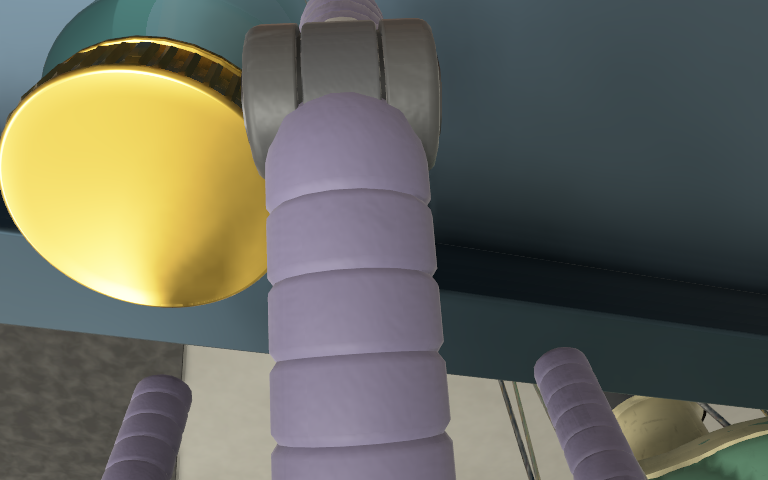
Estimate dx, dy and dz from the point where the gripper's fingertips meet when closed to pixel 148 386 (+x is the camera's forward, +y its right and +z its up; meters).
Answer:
(0.006, -0.050, -0.024)

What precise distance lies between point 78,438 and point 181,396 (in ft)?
5.876

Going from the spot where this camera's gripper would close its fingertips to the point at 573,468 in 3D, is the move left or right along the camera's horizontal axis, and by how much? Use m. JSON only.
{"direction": "right", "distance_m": 0.047}

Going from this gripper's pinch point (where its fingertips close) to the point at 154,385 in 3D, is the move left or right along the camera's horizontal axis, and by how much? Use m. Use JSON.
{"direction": "left", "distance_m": 0.049}

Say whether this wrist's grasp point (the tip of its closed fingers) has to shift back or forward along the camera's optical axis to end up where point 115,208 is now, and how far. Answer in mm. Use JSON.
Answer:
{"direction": "back", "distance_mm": 28}

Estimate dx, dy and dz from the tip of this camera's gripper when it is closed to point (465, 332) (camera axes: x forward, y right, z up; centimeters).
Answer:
(7.4, 3.5, -2.2)

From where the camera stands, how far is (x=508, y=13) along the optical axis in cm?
17.2

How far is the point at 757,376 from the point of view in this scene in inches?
9.13

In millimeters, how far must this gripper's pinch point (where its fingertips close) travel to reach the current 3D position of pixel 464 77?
86

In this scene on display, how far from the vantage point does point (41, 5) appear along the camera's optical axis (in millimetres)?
162

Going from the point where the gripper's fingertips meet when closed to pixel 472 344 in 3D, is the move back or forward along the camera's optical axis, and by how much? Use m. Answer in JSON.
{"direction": "forward", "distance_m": 0.078}

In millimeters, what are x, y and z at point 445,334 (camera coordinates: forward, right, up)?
(206, 22, -33)

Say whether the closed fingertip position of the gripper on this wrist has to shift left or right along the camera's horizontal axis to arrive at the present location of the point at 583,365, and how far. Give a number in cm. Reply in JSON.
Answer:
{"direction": "right", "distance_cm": 5.4}

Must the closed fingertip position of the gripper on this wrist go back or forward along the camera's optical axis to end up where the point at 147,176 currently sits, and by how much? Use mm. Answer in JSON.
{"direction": "back", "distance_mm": 31}

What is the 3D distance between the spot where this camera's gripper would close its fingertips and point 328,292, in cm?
9.2

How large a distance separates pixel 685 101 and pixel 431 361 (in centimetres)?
18.7

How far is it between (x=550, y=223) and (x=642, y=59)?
6.4 cm

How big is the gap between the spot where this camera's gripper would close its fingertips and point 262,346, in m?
0.084

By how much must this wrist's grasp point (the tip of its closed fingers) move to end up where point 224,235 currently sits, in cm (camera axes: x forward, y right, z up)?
(-2.3, -2.4, 1.2)

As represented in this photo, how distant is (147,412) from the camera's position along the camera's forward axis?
13.3 centimetres
